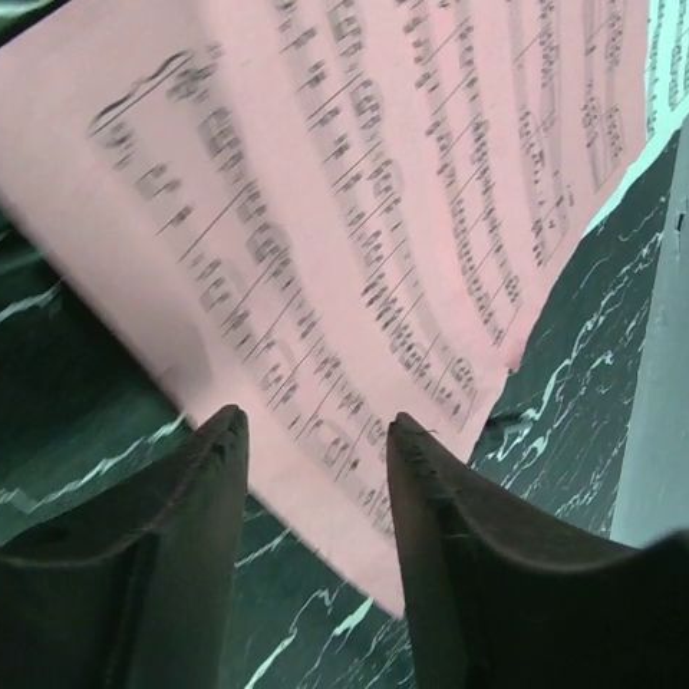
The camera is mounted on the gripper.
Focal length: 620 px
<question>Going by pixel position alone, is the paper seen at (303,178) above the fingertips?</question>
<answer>Yes</answer>
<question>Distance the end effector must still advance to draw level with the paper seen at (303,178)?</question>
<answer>Approximately 0.061 meters</answer>
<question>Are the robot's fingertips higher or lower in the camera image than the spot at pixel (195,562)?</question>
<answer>Higher</answer>
